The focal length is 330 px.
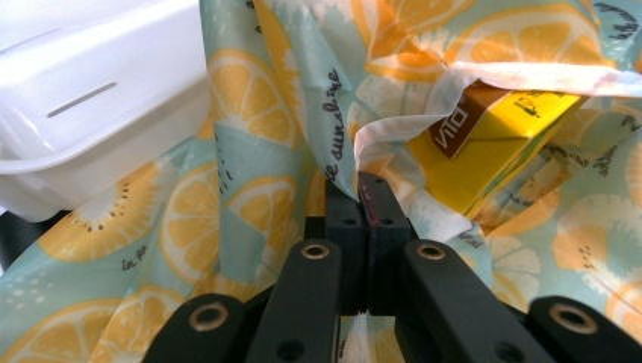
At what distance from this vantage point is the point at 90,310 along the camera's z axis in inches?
6.35

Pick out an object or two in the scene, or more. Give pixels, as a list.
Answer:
- yellow box (491, 142)

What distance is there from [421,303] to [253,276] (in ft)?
0.32

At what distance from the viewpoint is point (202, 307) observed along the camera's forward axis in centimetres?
6.0

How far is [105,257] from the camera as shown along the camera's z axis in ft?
0.57

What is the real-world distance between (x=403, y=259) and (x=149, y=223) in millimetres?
164

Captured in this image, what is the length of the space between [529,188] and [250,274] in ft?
0.61

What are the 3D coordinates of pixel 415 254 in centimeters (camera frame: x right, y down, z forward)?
(2.1, 1.6, 7.2)

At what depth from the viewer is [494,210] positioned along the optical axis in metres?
0.21

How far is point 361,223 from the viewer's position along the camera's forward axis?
8.5 cm

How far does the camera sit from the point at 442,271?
6.7cm

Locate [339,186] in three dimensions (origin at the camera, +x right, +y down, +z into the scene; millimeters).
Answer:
(6, 2, 102)

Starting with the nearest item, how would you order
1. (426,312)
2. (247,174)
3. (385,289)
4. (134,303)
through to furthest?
(426,312), (385,289), (247,174), (134,303)

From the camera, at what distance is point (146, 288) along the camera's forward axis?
0.17 meters

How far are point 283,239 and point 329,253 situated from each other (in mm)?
75

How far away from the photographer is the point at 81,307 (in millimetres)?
161

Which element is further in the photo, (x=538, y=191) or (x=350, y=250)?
(x=538, y=191)

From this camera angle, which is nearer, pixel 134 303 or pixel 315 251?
pixel 315 251
